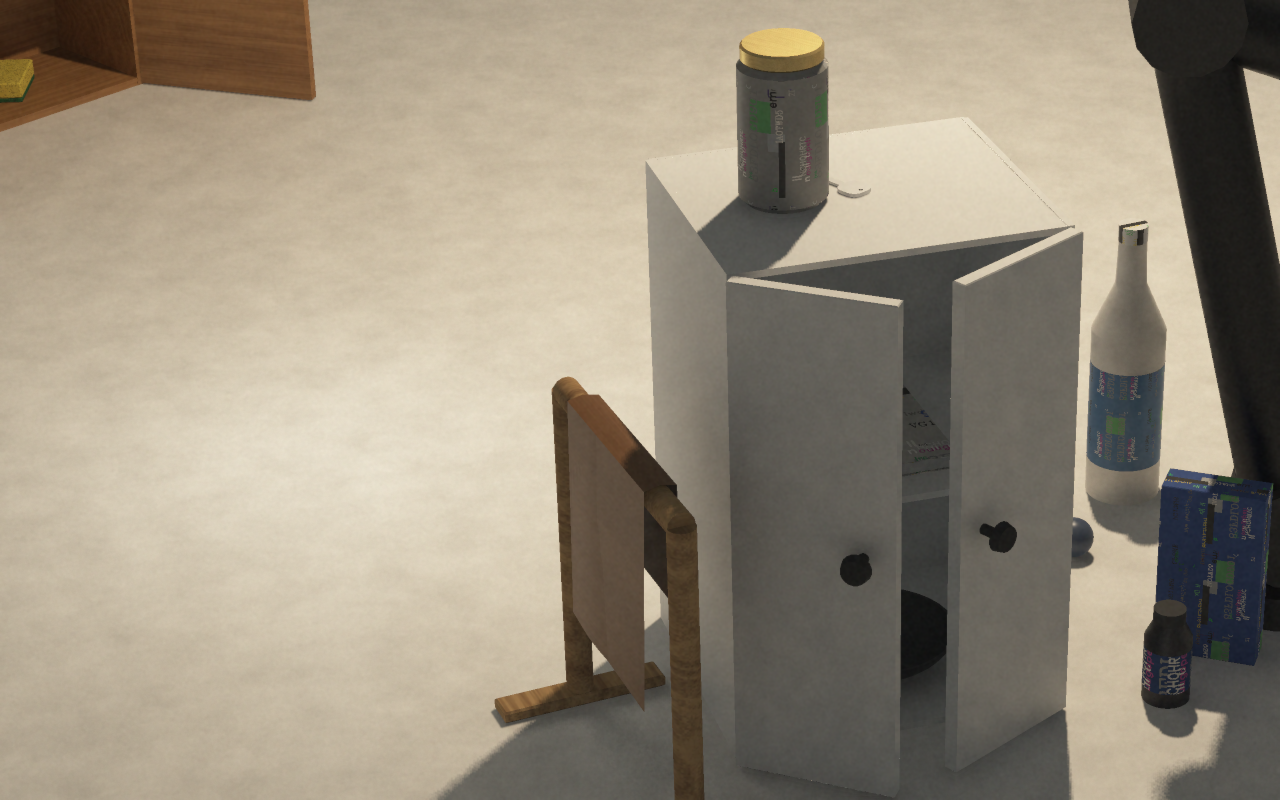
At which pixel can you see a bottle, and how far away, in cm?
[1167,657], 279.3 cm

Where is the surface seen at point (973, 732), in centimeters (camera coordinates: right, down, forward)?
(29.8, 29.7, 273.0)

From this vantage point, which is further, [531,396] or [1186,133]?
[531,396]

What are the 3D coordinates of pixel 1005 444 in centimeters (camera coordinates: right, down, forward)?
(31.4, 3.8, 262.3)

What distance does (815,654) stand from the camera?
266.6 centimetres

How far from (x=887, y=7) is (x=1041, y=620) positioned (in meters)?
1.93

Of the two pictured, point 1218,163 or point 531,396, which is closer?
point 1218,163

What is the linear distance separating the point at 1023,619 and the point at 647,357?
878mm

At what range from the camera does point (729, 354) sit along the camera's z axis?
256.4 cm

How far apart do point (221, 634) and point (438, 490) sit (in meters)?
0.34

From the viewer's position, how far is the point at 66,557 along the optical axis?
3134 mm

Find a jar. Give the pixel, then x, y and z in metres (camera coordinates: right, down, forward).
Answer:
[782,120], at (0.122, -0.239, 2.608)

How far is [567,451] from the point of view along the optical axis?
2734 mm

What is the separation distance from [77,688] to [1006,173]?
100.3cm

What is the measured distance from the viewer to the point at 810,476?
101.82 inches

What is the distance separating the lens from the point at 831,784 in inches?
107.13

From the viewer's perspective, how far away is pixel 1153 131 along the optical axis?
13.301 ft

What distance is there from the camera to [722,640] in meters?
2.75

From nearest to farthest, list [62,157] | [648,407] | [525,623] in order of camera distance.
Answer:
[525,623] < [648,407] < [62,157]
